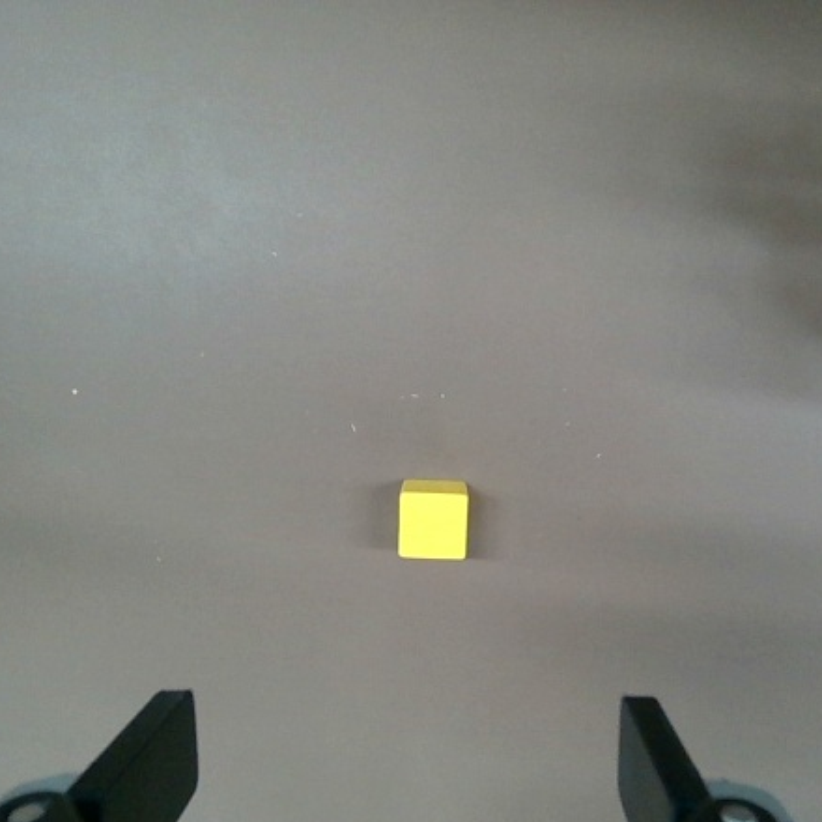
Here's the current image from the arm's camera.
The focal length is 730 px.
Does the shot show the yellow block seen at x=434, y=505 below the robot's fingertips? no
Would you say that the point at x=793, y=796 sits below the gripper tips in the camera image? yes
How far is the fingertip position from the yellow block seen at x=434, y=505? approximately 0.363 meters
